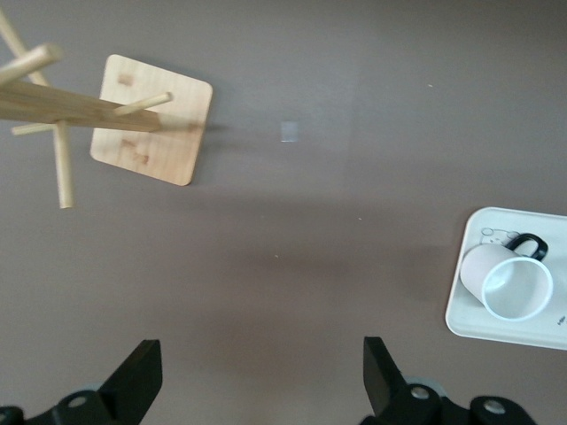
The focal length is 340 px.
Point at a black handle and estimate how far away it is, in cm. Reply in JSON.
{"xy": [523, 238], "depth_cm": 51.2}
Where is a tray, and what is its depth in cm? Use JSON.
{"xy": [491, 225], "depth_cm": 53.3}
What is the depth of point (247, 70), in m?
0.504
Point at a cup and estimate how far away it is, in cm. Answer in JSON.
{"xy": [510, 282], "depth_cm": 54.5}
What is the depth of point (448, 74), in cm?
49.4
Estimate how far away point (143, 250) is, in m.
0.566
